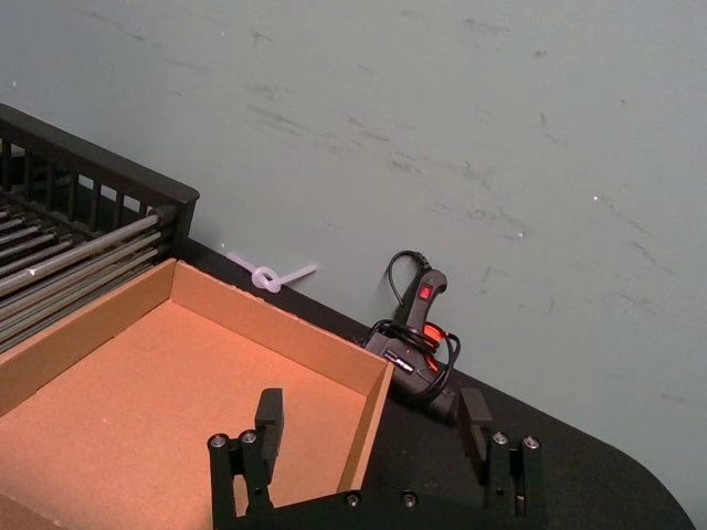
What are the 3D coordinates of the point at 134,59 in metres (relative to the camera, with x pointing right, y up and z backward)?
(-0.220, 0.211, -0.427)

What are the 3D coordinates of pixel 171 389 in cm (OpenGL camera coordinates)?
(-12.5, -8.0, -29.4)

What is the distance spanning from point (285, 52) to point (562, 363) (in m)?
0.372

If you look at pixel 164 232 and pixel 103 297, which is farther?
pixel 164 232

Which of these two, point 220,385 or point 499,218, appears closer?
point 220,385

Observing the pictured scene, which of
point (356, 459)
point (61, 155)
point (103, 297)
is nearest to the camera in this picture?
point (356, 459)

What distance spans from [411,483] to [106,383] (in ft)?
0.700

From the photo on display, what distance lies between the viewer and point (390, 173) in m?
0.382

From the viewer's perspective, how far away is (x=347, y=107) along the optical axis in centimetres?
37.3

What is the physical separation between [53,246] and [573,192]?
42.9cm

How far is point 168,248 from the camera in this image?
358 mm

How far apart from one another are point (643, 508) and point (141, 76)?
0.601m

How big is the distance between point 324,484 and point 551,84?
1.054ft

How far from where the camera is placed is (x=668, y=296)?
1.139 feet

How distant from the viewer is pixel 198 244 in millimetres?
475

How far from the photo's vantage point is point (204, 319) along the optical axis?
0.366 m

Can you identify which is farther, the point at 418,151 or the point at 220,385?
the point at 418,151

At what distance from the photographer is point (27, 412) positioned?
24.5cm

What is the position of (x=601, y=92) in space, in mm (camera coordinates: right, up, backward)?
(177, 130, -311)

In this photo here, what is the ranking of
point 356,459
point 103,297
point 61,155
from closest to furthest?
point 356,459 → point 103,297 → point 61,155

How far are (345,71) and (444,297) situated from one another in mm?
218

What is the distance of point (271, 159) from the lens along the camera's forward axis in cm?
41.5

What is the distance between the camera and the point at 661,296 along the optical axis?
34.9 centimetres
